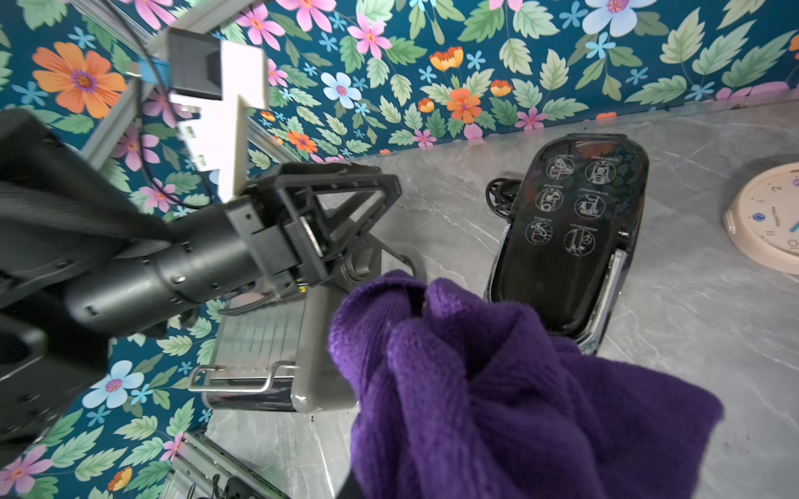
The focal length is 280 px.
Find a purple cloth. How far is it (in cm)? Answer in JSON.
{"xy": [456, 411], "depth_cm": 6.1}
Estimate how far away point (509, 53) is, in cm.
46.4
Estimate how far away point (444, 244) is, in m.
0.57
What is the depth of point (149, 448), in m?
0.63
